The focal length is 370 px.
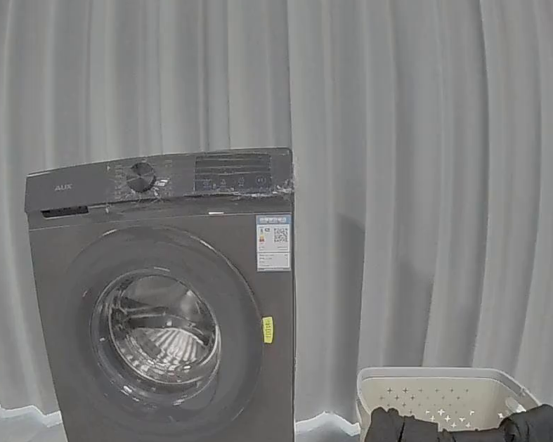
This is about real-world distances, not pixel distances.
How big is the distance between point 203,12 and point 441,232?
1.075m

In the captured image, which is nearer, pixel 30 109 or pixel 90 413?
pixel 90 413

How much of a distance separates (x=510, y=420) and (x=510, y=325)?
2.322ft

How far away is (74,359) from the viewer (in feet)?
2.402

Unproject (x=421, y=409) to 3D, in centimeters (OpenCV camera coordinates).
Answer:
(37.2, 45.4, 79.7)

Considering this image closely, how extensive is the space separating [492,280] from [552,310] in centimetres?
31.3

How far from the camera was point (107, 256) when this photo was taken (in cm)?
74.3

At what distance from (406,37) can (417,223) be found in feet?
1.987

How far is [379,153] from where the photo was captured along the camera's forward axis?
1133 mm

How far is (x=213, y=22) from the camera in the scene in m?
1.214

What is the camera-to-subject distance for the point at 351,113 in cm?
114.9

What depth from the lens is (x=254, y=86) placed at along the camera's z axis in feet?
3.927

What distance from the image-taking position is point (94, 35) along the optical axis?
1212 millimetres

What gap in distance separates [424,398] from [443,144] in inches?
29.56

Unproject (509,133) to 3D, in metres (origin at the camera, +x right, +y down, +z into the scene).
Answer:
(0.756, -0.326, 1.121)

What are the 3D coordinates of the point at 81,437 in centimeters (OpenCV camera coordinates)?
(-50.3, 51.7, 74.0)

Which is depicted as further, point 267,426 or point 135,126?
point 135,126

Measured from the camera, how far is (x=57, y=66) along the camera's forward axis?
116.6 centimetres

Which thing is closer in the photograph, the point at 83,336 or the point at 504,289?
the point at 83,336

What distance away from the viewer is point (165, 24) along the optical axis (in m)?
1.175

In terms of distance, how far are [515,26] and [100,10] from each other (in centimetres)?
139.2
